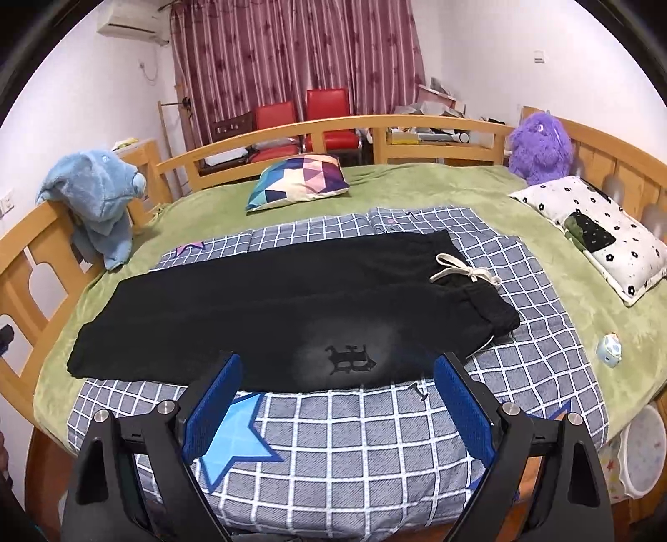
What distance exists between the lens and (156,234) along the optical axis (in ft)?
2.837

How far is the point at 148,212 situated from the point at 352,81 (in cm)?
200.3

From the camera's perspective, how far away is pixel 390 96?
1926 millimetres

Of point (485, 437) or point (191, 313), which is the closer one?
point (485, 437)

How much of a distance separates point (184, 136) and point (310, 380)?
282.4cm

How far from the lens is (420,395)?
0.302 metres

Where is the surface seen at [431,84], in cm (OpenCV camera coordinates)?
(81.4, -175.3, 163.5)

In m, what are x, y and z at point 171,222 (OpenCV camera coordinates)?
(-0.729, -0.271, 0.934)

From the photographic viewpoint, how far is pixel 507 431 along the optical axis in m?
0.059

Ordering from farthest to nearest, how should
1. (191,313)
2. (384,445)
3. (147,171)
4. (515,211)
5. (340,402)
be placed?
(147,171), (515,211), (191,313), (340,402), (384,445)

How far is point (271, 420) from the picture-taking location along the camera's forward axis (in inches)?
11.58

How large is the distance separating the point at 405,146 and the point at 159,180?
125.6 centimetres

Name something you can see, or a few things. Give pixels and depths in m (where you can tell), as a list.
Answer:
- green bedspread [417,184]: 0.894 m
- small toy [610,349]
- purple plush [540,144]
- dark logo [350,359]: 0.354 m
- wooden rail [334,123]: 0.961 m
- patterned cushion [300,181]: 0.837 m

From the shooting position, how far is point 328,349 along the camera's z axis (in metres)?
0.368

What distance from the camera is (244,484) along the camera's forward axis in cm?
22.3

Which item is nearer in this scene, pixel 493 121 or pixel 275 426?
pixel 275 426

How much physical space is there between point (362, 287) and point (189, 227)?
756 millimetres

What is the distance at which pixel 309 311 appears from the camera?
42.0 cm
